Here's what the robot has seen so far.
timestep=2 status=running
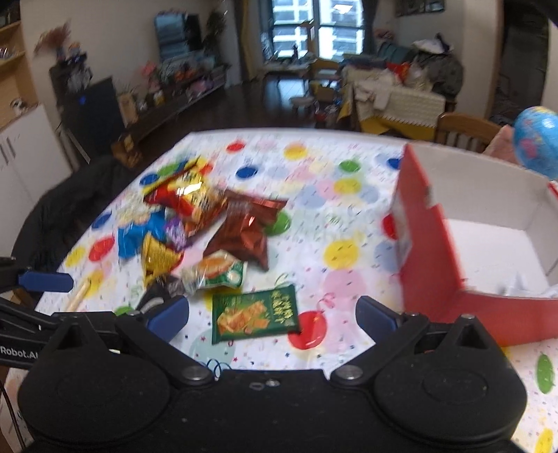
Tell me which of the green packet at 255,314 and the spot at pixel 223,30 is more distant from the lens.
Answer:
The spot at pixel 223,30
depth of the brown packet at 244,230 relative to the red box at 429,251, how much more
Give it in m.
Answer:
Around 0.083 m
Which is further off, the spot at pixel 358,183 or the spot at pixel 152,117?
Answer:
The spot at pixel 152,117
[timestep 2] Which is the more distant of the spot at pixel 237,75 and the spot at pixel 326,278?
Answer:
The spot at pixel 237,75
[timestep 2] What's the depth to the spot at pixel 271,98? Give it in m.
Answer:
Around 3.160 m
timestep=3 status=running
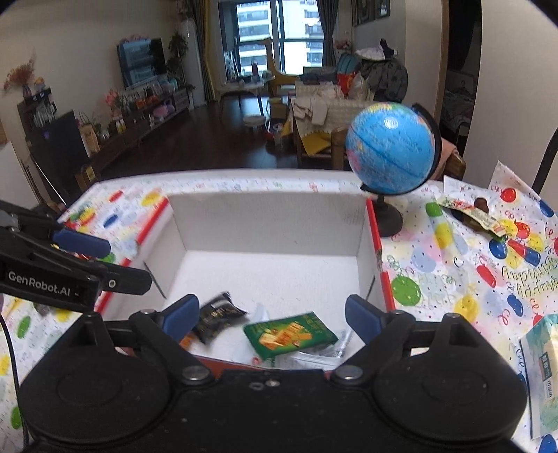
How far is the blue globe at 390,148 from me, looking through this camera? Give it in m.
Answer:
Around 0.292 m
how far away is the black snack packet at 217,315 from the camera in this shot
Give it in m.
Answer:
Around 0.287 m
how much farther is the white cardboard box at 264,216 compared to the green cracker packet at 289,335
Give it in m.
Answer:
Around 0.107 m
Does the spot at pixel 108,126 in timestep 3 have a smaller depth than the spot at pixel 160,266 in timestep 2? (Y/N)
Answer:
N
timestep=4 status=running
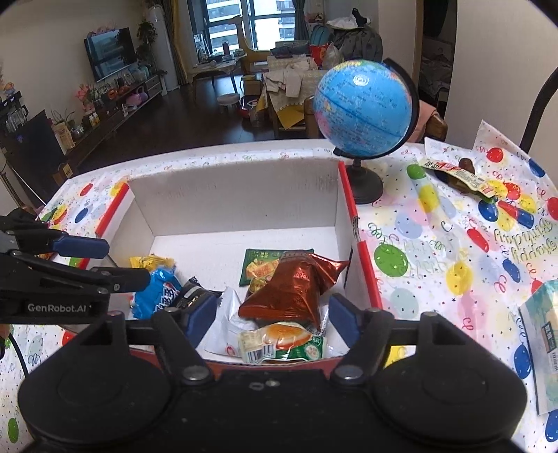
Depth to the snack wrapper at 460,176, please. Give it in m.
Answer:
Around 0.361 m
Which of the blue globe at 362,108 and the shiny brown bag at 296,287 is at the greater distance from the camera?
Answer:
The blue globe
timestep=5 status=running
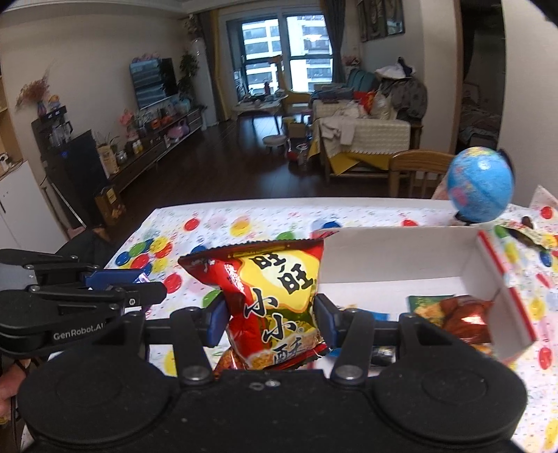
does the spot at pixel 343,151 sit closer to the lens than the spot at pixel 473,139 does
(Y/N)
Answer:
Y
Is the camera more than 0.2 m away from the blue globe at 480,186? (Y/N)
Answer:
Y
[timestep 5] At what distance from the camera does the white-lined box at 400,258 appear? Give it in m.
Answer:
Around 0.367 m
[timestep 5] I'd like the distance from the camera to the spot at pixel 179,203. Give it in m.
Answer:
Around 2.216 m
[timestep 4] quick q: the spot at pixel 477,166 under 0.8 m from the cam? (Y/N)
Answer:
Y
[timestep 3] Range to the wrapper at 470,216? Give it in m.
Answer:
Around 0.380 m
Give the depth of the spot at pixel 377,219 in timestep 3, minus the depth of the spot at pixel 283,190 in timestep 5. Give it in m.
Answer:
-1.752 m
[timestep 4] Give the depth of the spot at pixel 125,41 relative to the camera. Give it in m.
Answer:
Around 2.632 m
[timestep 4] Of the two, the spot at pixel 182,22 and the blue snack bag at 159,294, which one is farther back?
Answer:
The spot at pixel 182,22
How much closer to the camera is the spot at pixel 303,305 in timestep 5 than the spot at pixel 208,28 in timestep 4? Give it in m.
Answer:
3.340 m
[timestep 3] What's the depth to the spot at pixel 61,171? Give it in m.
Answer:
Around 1.688 m
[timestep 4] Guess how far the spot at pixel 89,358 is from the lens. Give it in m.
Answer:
Around 0.051 m
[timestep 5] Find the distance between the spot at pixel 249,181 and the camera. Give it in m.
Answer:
Around 2.384 m
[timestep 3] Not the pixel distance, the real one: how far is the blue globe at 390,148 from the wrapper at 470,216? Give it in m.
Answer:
Around 0.244 m
